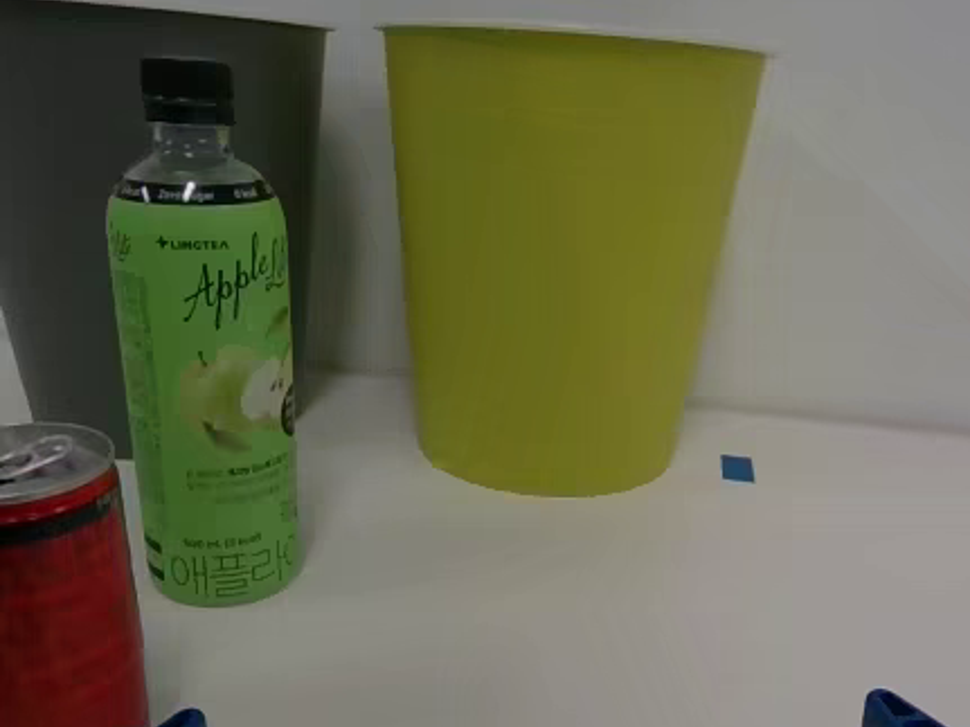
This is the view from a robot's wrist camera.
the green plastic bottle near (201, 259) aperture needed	6 centimeters
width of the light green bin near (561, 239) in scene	16 centimeters
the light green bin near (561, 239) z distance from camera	42 centimeters
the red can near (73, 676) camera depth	24 centimeters
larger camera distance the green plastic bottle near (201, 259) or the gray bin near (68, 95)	the gray bin
